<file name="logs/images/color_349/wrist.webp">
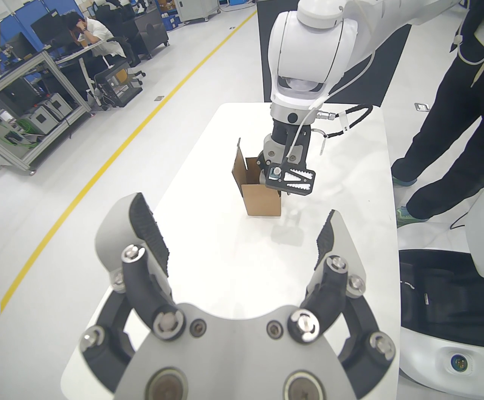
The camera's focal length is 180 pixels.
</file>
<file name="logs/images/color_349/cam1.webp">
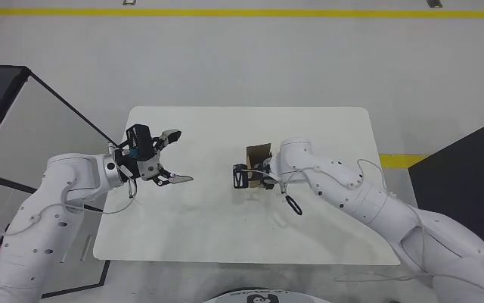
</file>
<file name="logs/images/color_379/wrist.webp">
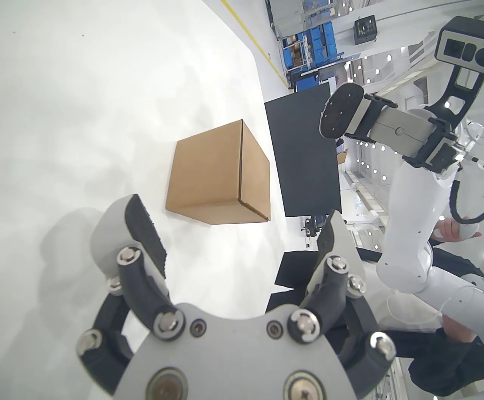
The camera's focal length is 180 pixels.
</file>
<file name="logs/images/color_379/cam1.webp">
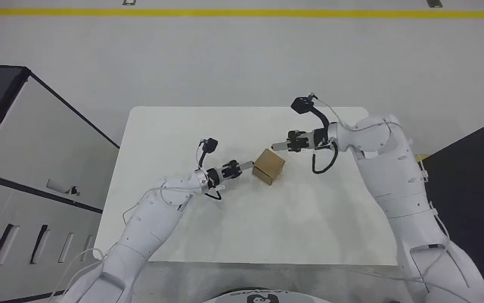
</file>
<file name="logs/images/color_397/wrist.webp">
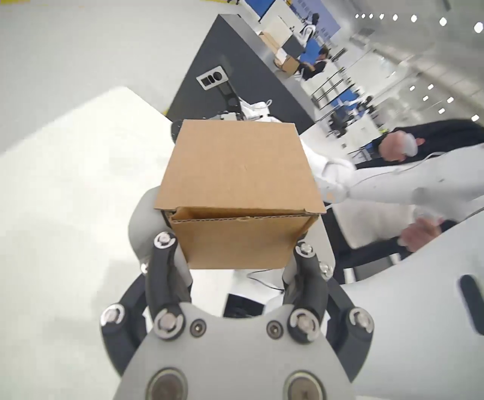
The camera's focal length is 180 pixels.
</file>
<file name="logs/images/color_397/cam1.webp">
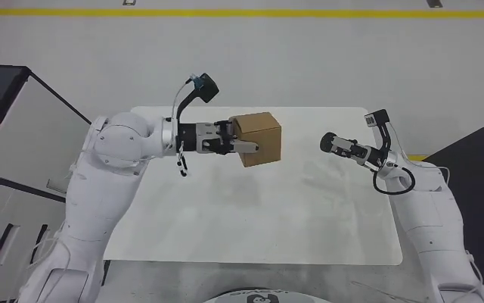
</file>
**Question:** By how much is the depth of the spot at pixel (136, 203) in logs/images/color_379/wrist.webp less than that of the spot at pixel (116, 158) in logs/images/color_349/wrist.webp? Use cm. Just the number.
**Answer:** 175

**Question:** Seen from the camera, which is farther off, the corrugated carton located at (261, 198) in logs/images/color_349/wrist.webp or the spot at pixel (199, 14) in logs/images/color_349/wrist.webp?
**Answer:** spot at pixel (199, 14) in logs/images/color_349/wrist.webp

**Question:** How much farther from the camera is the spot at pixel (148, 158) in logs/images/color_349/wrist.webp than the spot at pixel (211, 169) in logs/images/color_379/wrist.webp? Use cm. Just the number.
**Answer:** 158

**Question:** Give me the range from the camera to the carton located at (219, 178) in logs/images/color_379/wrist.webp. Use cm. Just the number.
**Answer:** 16

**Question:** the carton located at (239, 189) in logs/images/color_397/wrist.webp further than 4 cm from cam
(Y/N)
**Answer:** Y

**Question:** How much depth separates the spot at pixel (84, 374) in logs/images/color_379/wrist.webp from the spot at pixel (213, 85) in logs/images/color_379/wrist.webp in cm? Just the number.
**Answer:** 19

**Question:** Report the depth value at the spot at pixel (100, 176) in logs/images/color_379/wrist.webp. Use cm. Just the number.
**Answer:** 13

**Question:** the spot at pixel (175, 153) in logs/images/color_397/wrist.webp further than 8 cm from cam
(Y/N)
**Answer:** Y

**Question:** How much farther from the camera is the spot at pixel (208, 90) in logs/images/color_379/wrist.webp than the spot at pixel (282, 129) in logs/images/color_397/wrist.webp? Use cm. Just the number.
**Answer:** 15

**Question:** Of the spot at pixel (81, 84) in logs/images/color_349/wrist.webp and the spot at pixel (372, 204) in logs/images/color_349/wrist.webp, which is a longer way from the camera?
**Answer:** spot at pixel (81, 84) in logs/images/color_349/wrist.webp

